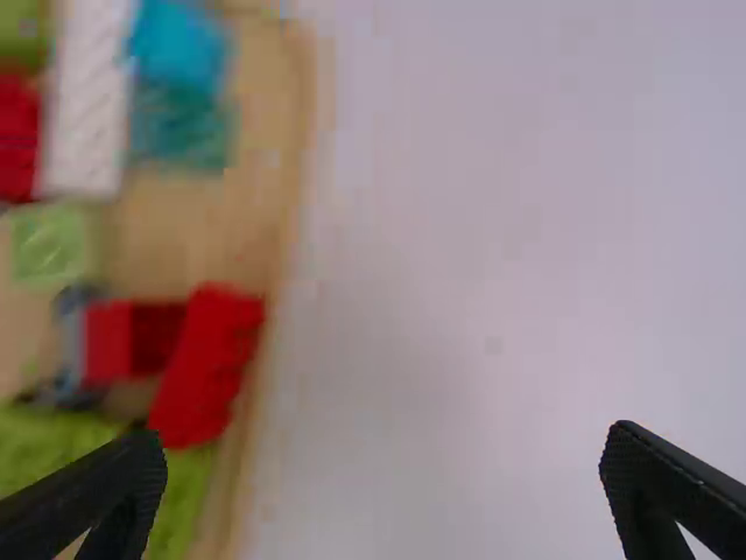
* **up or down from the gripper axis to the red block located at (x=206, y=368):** Down
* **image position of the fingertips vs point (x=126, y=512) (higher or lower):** Higher
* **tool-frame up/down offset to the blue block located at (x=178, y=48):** Up 7.9 cm
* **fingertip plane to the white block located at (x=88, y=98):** 14.6 cm
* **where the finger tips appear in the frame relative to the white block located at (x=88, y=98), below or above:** Below
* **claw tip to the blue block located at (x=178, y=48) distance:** 19.4 cm
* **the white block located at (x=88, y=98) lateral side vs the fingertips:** Left
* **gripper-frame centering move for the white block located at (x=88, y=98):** Left 13.2 cm and up 5.9 cm
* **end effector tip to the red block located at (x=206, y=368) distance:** 11.0 cm
